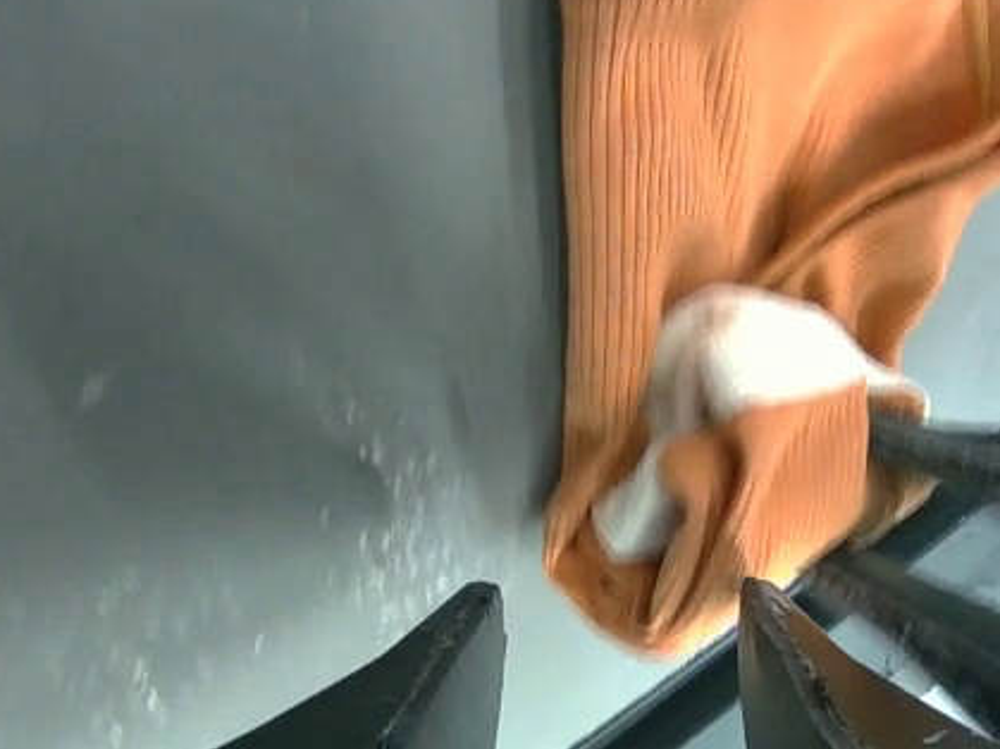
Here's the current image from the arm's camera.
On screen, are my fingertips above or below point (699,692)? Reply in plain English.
In the picture, the fingertips are above point (699,692).

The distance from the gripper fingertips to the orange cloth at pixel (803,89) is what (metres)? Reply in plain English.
About 0.085 m straight-line.

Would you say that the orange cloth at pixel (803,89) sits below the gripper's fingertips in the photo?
No.

